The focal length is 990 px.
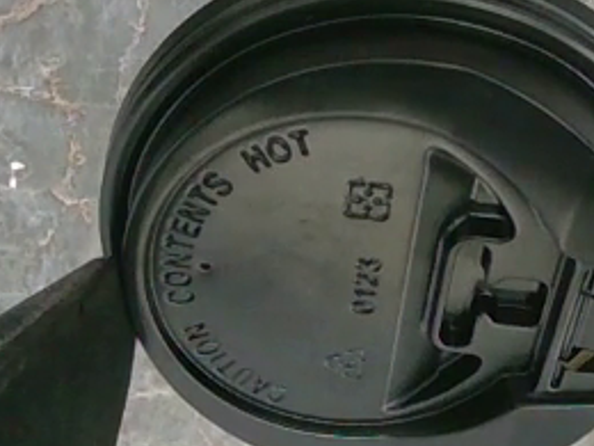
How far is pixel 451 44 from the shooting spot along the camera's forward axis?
0.129 meters

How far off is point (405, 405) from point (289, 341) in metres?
0.022

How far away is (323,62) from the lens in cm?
12.9

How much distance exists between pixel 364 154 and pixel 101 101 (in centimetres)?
14.3

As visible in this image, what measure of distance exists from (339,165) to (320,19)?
0.066 ft

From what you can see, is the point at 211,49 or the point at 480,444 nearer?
the point at 211,49

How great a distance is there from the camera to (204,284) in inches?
5.80

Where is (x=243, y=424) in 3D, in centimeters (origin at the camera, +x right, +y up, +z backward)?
(-0.8, -3.2, -16.4)

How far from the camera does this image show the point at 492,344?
0.147m

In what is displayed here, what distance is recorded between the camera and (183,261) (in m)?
0.145

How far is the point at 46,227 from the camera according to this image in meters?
0.289

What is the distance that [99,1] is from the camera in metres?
0.244

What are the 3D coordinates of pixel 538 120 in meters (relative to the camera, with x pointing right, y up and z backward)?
(0.032, 0.014, -0.127)

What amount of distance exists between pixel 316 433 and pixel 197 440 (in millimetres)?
181

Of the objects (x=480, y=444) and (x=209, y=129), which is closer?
(x=209, y=129)

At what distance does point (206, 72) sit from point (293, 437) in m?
0.063

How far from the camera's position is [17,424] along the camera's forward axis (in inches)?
4.25

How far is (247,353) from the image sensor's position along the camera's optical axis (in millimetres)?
155

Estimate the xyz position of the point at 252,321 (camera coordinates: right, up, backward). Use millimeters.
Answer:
(-6, -14, -151)

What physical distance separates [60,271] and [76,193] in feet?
0.097
